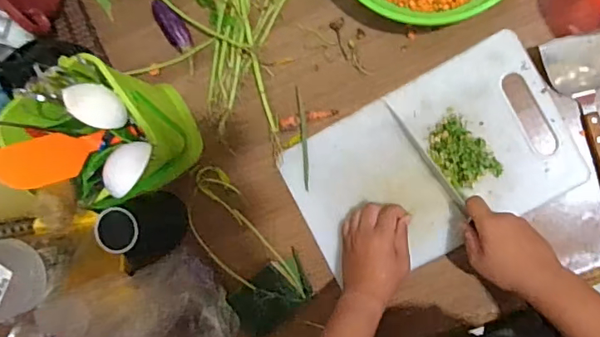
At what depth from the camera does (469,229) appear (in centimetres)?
60.6

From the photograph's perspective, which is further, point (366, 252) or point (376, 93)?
point (376, 93)

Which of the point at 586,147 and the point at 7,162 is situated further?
the point at 586,147

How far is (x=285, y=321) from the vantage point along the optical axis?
27.75 inches

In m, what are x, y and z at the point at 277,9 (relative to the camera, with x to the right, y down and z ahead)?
(-0.030, -0.224, 0.714)

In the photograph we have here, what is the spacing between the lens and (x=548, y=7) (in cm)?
64.9

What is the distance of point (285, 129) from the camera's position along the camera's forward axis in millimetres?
713

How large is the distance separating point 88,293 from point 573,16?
0.708m

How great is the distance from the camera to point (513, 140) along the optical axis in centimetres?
64.1

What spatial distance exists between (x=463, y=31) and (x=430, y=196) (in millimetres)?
226

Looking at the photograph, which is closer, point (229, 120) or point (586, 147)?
point (586, 147)

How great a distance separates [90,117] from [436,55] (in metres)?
0.434

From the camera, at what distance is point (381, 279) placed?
0.604 meters

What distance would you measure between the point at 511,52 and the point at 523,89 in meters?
0.050

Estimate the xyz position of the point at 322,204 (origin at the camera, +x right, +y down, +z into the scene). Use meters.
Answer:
(0.034, 0.051, 0.708)

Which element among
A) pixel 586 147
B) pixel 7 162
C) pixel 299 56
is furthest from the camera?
pixel 299 56

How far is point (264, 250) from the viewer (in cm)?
72.4

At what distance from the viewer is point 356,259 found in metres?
0.615

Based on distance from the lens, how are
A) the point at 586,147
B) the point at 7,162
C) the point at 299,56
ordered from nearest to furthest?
the point at 7,162 < the point at 586,147 < the point at 299,56

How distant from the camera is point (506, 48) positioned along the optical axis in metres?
0.636

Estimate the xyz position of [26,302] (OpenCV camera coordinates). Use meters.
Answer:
(-0.326, 0.161, 0.639)

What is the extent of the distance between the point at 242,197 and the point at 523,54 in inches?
16.97

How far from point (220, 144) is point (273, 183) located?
3.67 inches
